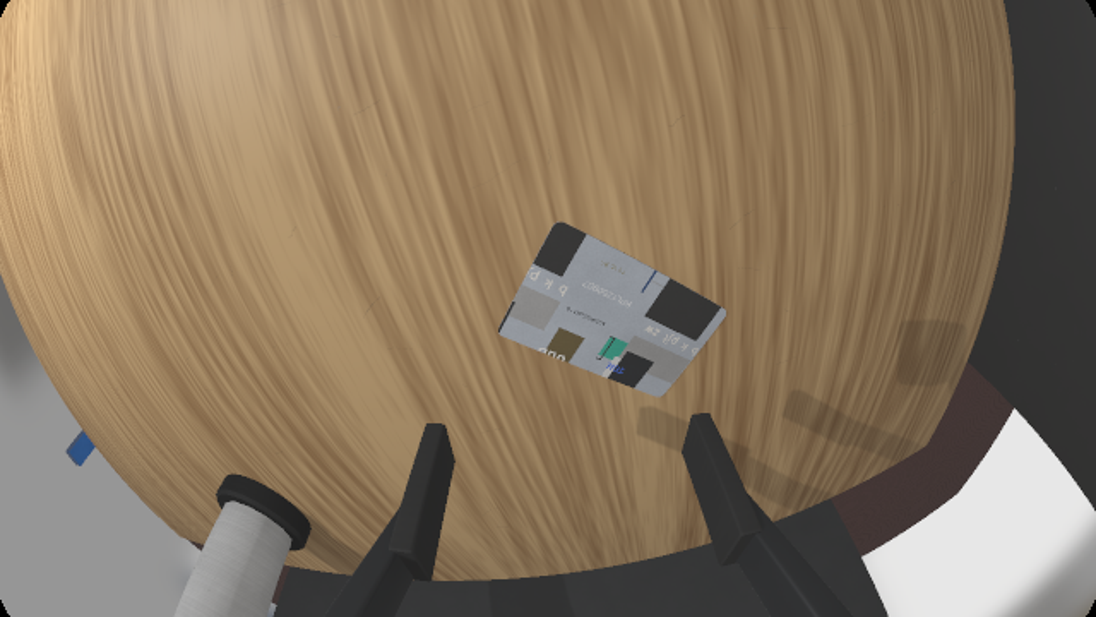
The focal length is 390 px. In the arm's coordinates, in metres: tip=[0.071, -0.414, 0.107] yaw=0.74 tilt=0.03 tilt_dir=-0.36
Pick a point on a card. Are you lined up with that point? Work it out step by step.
Card: pixel (608, 312)
Going straight down, the gripper lands at: (559, 333)
Offset right in the image ≈ 0.020 m
Offset up in the image ≈ 0.009 m
Image right, in the arm's axes = (cos(yaw), sin(yaw)) = (cos(0.74), sin(0.74)) = (0.738, 0.674)
Image up, in the arm's axes = (-sin(yaw), cos(yaw)) = (-0.674, 0.738)
Move = offset right × image right + offset up × image up = 0.020 × (0.738, 0.674) + 0.009 × (-0.674, 0.738) = (0.009, 0.020) m
Goal = tip + move = (0.071, -0.414) + (0.009, 0.020) = (0.080, -0.394) m
Length of the move = √(0.009² + 0.020²) = 0.022 m
Lined up (within 0.02 m)? 0.022 ≥ 0.02, so no
